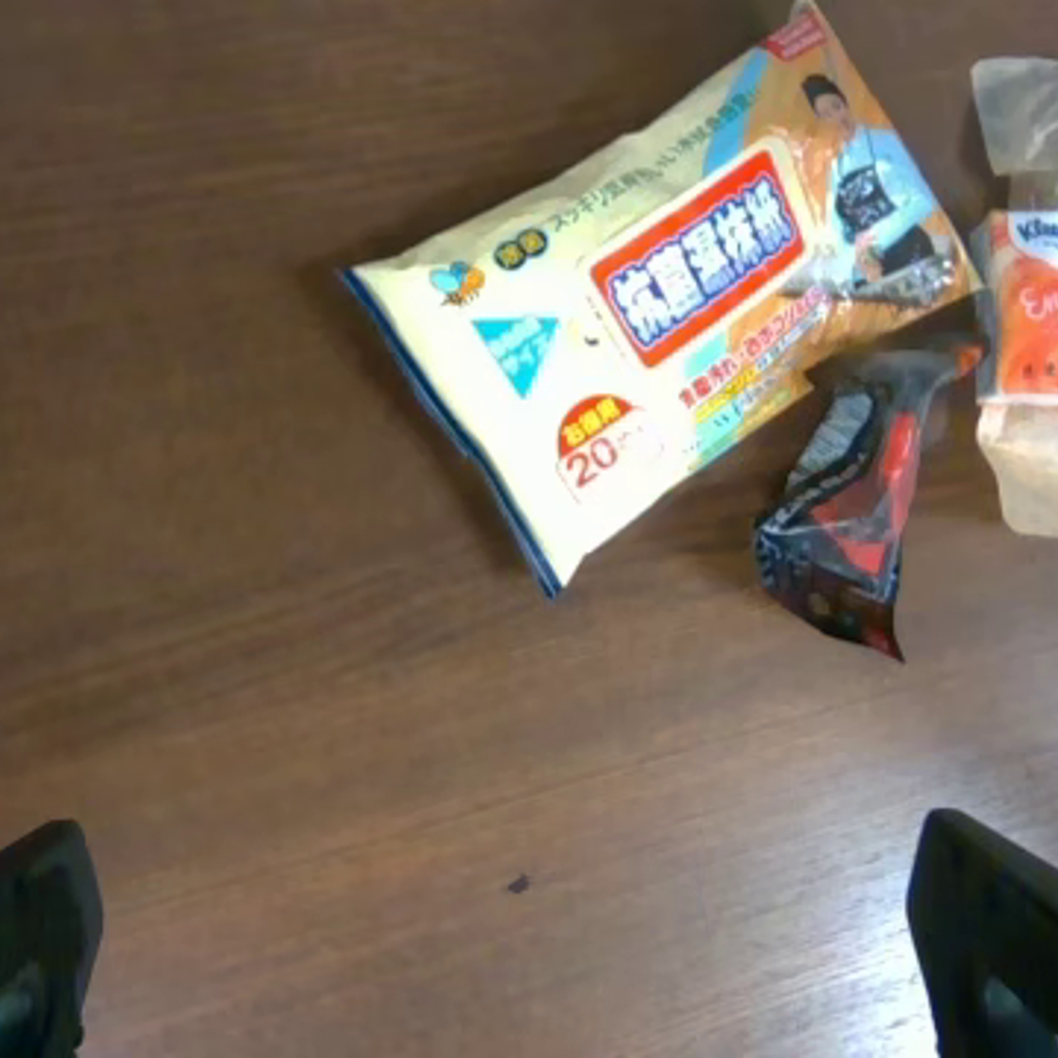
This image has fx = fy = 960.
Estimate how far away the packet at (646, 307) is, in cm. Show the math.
Physical size ~ 20.5 cm
Endpoints: (449, 433), (901, 146)
Apparent size = sqrt((901 - 449)**2 + (433 - 146)**2) = 535 px
Distance = focal length * physical size / apparent size = 960 * 20.5 / 535 = 36.8 cm
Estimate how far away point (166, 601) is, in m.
0.338
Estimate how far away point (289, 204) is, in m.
0.358
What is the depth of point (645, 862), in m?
0.359
